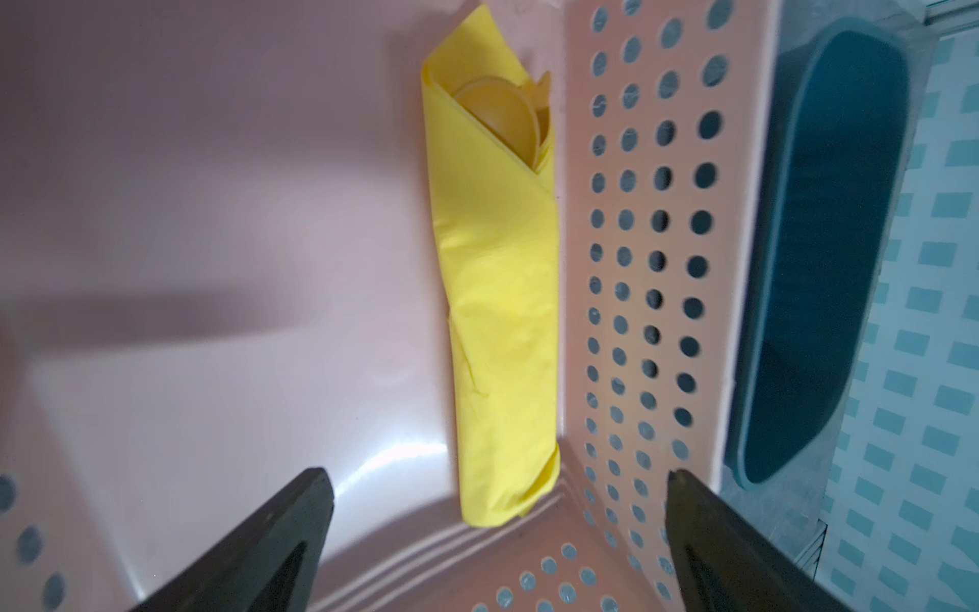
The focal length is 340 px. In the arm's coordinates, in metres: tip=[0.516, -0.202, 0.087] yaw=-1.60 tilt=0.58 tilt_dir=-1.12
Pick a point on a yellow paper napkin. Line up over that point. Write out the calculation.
Yellow paper napkin: pixel (499, 297)
Where the gripper would land: (414, 387)
Offset right in the image ≈ 0.031 m
Offset up in the image ≈ 0.040 m
Image right, in the arm's axes = (cos(yaw), sin(yaw)) = (cos(-1.60), sin(-1.60)) = (-0.029, -1.000)
Image up, in the arm's axes = (-sin(yaw), cos(yaw)) = (1.000, -0.029)
Move = offset right × image right + offset up × image up = 0.031 × (-0.029, -1.000) + 0.040 × (1.000, -0.029) = (0.039, -0.032) m
Target = tip + move = (0.516, -0.202) + (0.039, -0.032) = (0.555, -0.234) m
Distance to move = √(0.039² + (-0.032)²) = 0.050 m
Lined up already (within 0.02 m)? 0.050 ≥ 0.02, so no
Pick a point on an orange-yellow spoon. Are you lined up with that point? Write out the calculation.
Orange-yellow spoon: pixel (504, 116)
Where the gripper would land: (414, 387)
Offset right in the image ≈ 0.031 m
Offset up in the image ≈ 0.104 m
Image right, in the arm's axes = (cos(yaw), sin(yaw)) = (cos(-1.60), sin(-1.60)) = (-0.029, -1.000)
Image up, in the arm's axes = (-sin(yaw), cos(yaw)) = (1.000, -0.029)
Move = offset right × image right + offset up × image up = 0.031 × (-0.029, -1.000) + 0.104 × (1.000, -0.029) = (0.103, -0.034) m
Target = tip + move = (0.516, -0.202) + (0.103, -0.034) = (0.619, -0.236) m
Distance to move = √(0.103² + (-0.034)²) = 0.108 m
Lined up (within 0.02 m)? 0.108 ≥ 0.02, so no
